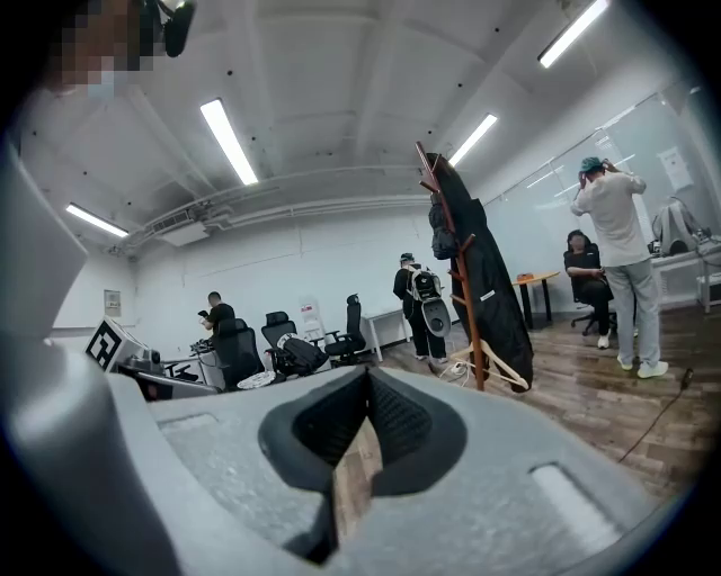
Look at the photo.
Seen from the camera, the spot at 429,263 lies at a depth of 3.61 m.
The spot at 375,273 lies at roughly 3.37 m from the camera.
The distance from the camera to the spot at 392,298 is 3.35 m.
The estimated depth of the spot at 484,325 from the camera is 0.60 m.
